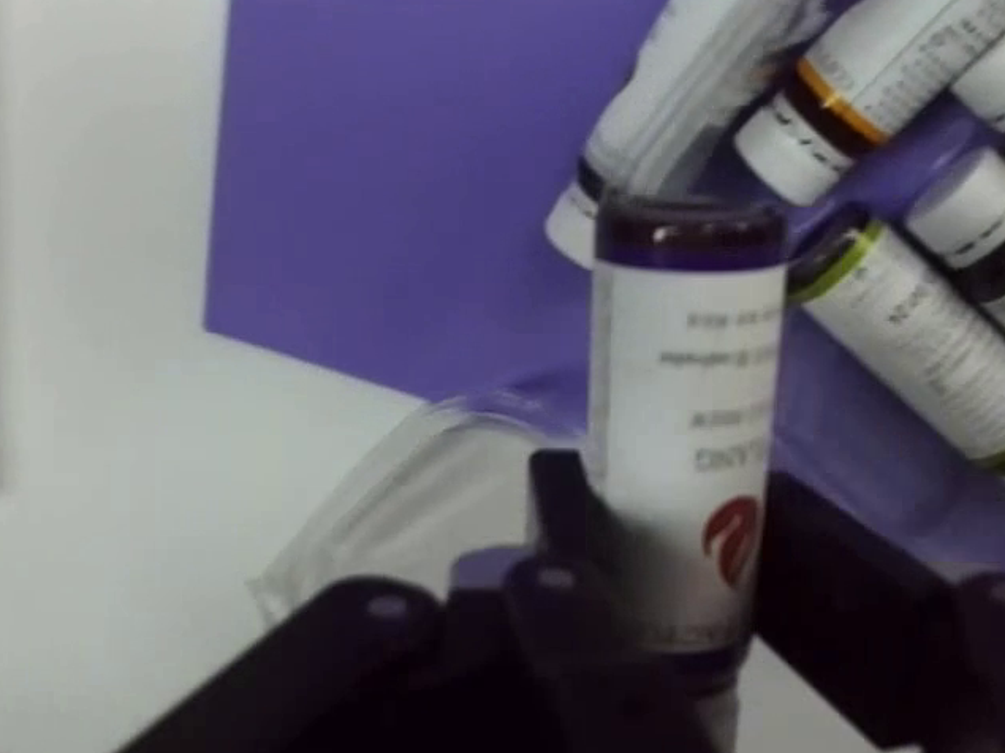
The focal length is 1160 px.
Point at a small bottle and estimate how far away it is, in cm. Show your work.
Location: (871, 291)
Opposite edges: (915, 410), (992, 326)
Size in pixels = sqrt((992 - 915)^2 + (410 - 326)^2) = 114 px
True size: about 2.4 cm
Distance = focal length * true size / size in pixels = 1160 * 2.4 / 114 = 24.4 cm
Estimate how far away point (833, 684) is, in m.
0.141
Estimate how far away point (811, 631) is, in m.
0.145
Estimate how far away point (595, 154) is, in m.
0.243
